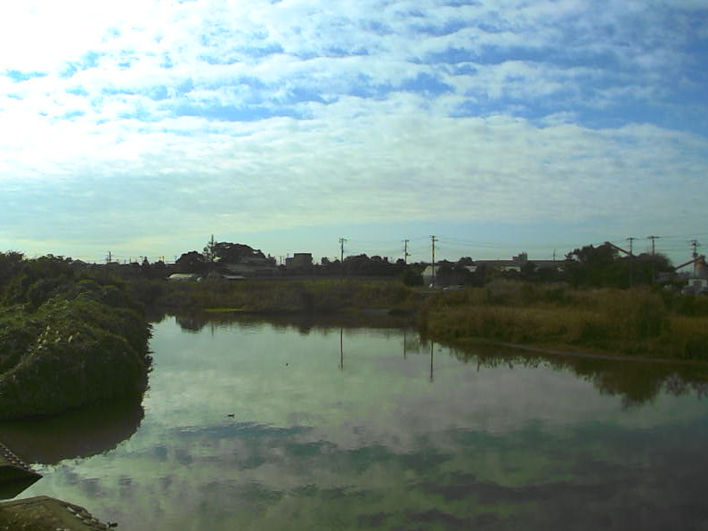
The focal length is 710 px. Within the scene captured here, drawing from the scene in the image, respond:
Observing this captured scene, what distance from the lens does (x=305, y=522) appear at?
11.3 meters

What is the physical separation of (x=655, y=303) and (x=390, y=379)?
1490cm

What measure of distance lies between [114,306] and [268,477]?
23232 millimetres

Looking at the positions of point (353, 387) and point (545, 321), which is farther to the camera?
point (545, 321)

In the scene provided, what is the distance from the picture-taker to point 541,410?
20.6 m

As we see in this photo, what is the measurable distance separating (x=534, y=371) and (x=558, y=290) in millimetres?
20068

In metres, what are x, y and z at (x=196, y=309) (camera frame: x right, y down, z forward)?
(-15.38, 4.31, 68.59)

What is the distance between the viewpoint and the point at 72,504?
11.3 meters

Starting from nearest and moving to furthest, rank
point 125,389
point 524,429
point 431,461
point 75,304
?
point 431,461 < point 524,429 < point 125,389 < point 75,304

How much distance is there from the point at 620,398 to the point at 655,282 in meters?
37.4

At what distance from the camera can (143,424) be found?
1835 cm

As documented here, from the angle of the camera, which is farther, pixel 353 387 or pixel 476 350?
pixel 476 350

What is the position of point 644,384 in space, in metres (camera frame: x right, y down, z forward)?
(9.98, 4.12, 25.26)

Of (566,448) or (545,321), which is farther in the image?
(545,321)

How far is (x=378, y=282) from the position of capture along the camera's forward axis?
7062 centimetres

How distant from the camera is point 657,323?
3287 centimetres

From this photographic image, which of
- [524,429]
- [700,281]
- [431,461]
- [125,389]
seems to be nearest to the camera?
[431,461]

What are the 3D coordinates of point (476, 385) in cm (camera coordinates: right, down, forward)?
(422, 417, 2505)

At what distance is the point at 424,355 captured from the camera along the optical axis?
1324 inches

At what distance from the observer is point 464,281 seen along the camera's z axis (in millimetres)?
76772

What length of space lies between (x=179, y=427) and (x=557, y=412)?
10.4 m

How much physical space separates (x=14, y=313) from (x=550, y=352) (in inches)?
963

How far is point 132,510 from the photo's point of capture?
11745 millimetres
